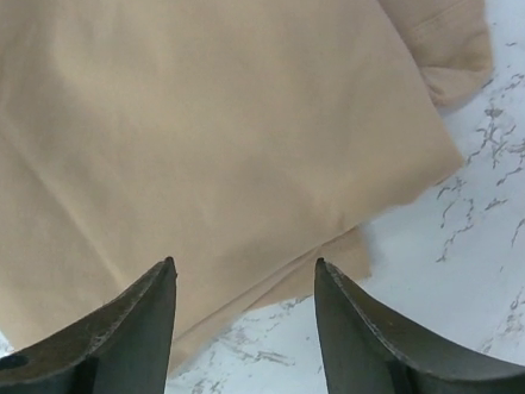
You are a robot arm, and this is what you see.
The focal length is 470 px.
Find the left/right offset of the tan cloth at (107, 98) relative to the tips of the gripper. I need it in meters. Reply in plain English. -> About 0.055 metres to the left, I think.
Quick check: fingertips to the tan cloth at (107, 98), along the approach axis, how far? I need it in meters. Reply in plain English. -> Something like 0.076 metres.
